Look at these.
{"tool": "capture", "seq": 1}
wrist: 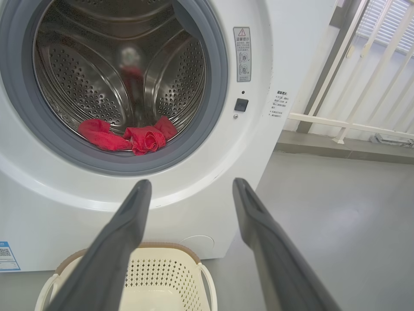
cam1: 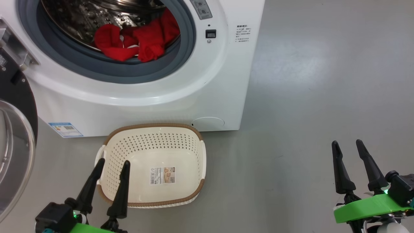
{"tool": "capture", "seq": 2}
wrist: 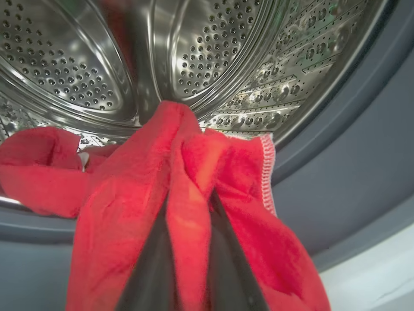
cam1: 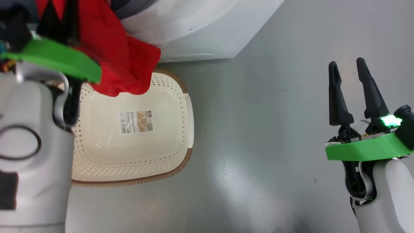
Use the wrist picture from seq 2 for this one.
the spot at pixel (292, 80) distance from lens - 32 cm
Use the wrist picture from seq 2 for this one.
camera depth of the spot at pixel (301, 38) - 32 cm
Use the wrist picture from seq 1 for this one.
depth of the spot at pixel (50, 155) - 34 cm
